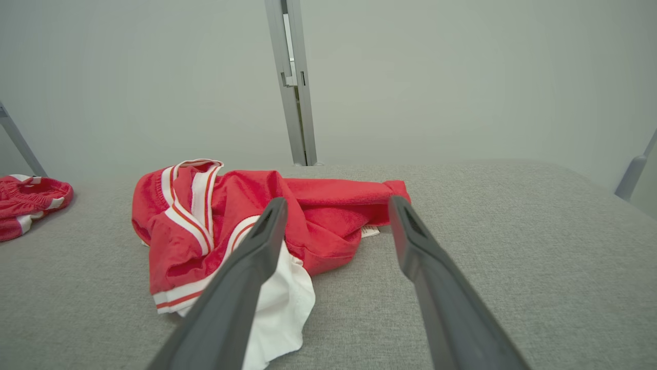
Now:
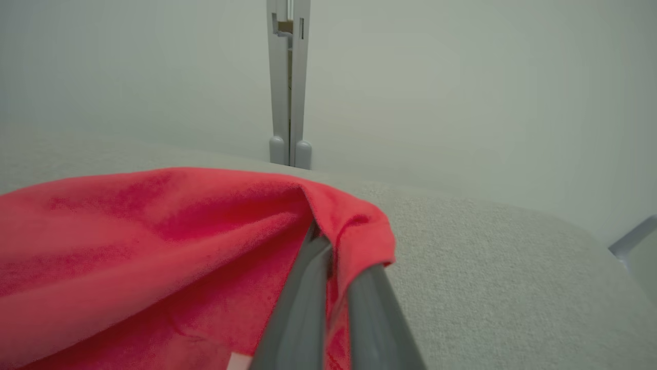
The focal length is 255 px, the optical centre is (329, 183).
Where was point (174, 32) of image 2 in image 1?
[213, 101]
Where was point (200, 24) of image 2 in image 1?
[231, 92]
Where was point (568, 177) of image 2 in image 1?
[543, 142]
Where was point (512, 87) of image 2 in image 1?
[467, 82]
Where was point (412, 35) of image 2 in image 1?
[381, 64]
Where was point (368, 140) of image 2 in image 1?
[369, 149]
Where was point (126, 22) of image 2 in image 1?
[177, 101]
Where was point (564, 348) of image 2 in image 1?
[526, 212]
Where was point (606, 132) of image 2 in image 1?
[557, 98]
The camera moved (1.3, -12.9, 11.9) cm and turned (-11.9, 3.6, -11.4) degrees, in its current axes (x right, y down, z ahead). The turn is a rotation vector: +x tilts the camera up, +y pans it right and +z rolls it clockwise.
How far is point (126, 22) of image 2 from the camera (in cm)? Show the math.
Match in image 1: (177, 101)
Lens distortion: too large to triangulate
Estimated depth: about 51.6 cm
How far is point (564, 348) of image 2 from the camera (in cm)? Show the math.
Match in image 1: (526, 212)
Lens distortion: too large to triangulate
Estimated depth: about 21.3 cm
